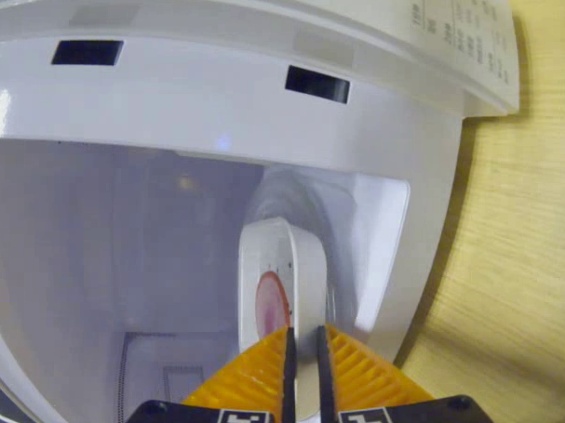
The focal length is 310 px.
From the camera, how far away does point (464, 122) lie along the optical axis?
140 mm

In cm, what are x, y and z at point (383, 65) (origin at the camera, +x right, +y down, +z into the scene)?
(3.3, -5.5, 8.3)

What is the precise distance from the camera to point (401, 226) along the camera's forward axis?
125mm

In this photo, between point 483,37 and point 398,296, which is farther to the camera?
point 398,296

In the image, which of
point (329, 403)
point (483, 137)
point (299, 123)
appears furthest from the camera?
point (483, 137)

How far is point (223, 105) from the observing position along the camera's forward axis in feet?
0.286

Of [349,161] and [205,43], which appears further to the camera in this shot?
[349,161]

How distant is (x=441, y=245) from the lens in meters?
0.154

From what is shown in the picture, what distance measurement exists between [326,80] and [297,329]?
0.392 ft

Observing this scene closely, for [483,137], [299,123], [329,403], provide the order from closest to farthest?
1. [329,403]
2. [299,123]
3. [483,137]

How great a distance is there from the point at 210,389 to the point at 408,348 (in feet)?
0.458

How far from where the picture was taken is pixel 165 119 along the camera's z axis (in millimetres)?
83

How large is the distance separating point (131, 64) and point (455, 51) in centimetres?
10.4

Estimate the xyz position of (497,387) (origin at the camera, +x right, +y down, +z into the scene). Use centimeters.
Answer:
(10.7, 10.2, 9.6)

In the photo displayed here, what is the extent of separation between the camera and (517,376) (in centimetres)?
8.7

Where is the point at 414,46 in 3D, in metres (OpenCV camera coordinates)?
(0.038, -0.056, 0.069)

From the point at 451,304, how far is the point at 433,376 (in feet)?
0.181

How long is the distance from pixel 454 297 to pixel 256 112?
0.479 ft

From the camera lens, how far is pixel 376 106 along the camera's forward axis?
0.105m

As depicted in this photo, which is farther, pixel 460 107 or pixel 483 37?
pixel 460 107

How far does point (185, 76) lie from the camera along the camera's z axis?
0.081 metres

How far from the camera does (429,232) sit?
13.2cm

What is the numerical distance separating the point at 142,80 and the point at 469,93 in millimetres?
113
